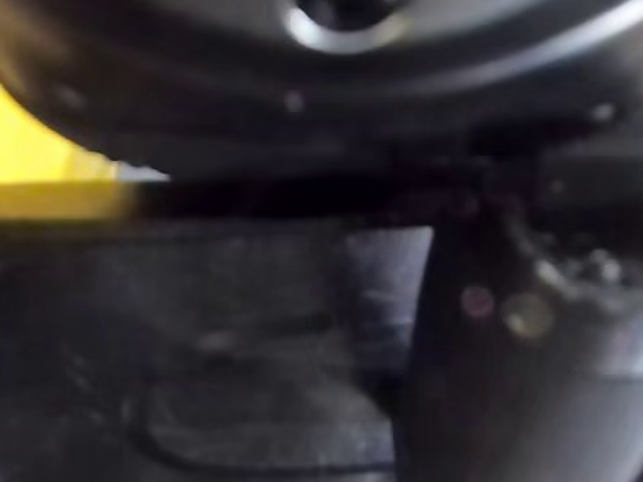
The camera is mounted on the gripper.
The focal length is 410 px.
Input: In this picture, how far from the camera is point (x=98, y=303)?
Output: 8.8 centimeters
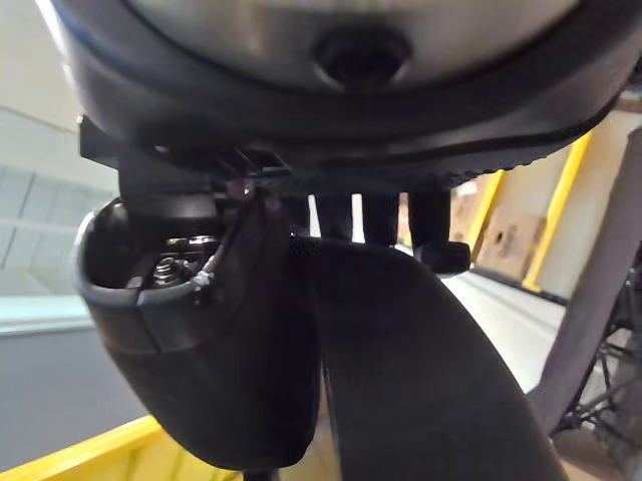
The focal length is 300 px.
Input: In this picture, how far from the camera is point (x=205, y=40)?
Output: 4.5 centimeters
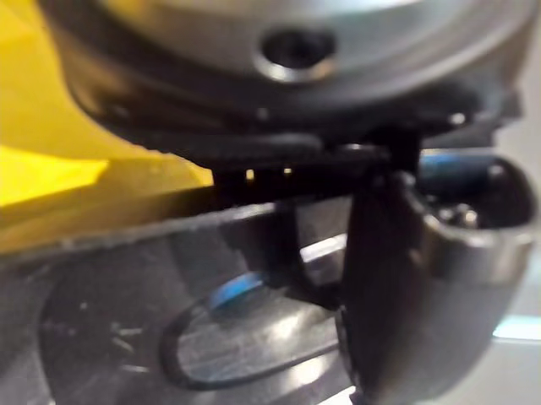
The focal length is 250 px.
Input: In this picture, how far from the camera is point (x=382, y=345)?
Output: 5.6 centimeters
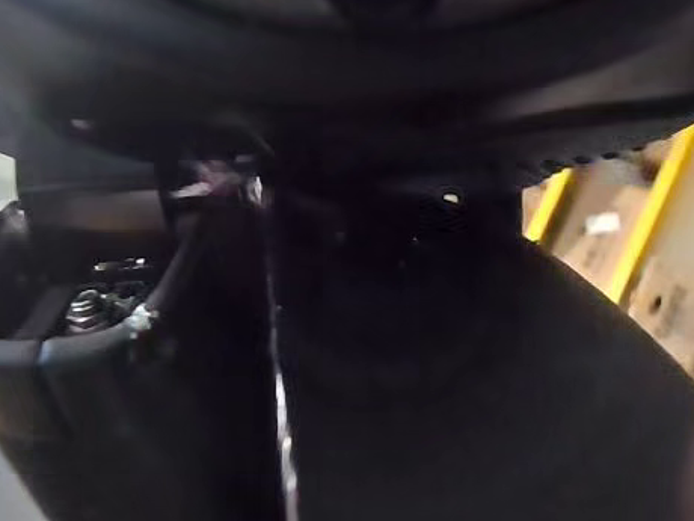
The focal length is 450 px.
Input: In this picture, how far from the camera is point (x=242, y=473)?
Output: 6.4 centimeters
